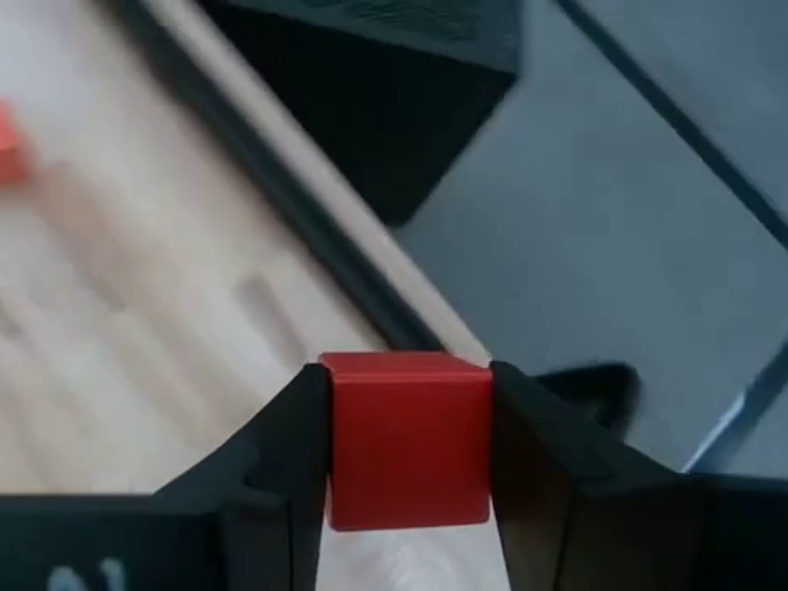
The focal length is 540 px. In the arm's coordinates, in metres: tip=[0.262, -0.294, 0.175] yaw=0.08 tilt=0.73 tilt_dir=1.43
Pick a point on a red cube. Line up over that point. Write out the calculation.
Red cube: pixel (409, 439)
Going straight down, the gripper lands at: (394, 389)
Gap right in the image ≈ -0.001 m
Gap up in the image ≈ -0.011 m
Image right, in the arm's axes = (cos(yaw), sin(yaw)) = (cos(0.08), sin(0.08)) = (0.997, 0.080)
Image up, in the arm's axes = (-sin(yaw), cos(yaw)) = (-0.080, 0.997)
Move = gap right × image right + gap up × image up = -0.001 × (0.997, 0.080) + (-0.011) × (-0.080, 0.997) = (0.000, -0.011) m
New position = tip + move = (0.262, -0.294) + (0.000, -0.011) = (0.262, -0.305) m
Distance to move = √(0.000² + (-0.011)²) = 0.011 m
Already lined up (within 0.02 m)? 0.011 < 0.02, so yes
